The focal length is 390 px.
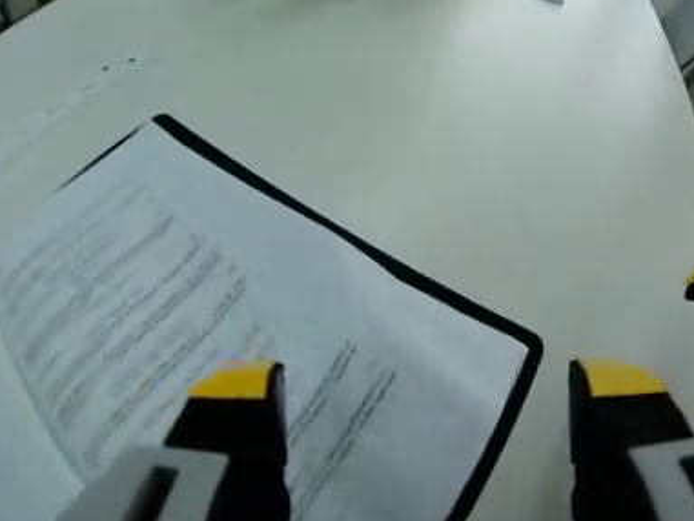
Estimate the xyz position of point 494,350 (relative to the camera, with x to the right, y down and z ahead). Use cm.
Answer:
(6.7, 4.4, 16.8)

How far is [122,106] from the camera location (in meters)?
0.29

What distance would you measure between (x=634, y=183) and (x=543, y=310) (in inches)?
6.62

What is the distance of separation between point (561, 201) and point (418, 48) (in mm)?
233

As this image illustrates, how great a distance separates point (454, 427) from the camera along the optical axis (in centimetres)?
14.6

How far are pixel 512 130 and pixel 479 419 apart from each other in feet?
0.77

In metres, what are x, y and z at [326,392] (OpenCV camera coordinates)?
(-0.010, 0.056, 0.158)

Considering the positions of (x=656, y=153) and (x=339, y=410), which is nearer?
(x=339, y=410)

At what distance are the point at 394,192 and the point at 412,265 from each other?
0.180 feet

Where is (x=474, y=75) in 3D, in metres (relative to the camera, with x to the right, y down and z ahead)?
(0.121, -0.180, 0.329)

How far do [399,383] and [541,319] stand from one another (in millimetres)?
90

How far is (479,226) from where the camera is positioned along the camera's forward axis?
0.738 ft

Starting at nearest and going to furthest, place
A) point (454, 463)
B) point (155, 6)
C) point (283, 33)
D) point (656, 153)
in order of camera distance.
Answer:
point (454, 463), point (656, 153), point (283, 33), point (155, 6)

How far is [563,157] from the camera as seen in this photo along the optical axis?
26.3 cm

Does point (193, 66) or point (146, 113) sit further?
point (193, 66)

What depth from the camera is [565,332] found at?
0.18m

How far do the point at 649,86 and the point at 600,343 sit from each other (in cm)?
42.3

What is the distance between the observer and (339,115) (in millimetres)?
282

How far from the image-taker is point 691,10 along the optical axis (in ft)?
1.59

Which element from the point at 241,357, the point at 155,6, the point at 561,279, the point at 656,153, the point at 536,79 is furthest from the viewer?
the point at 155,6

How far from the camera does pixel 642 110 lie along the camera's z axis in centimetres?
31.8

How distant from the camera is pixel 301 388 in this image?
159 millimetres
